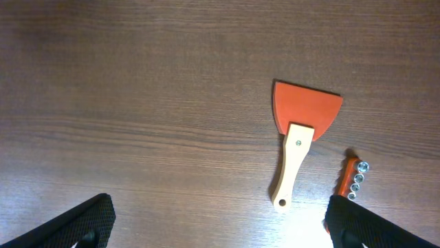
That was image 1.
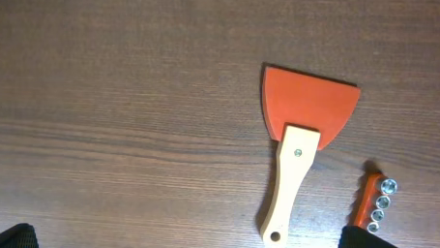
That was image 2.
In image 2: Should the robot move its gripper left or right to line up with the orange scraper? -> right
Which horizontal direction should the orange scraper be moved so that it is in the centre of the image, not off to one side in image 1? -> left
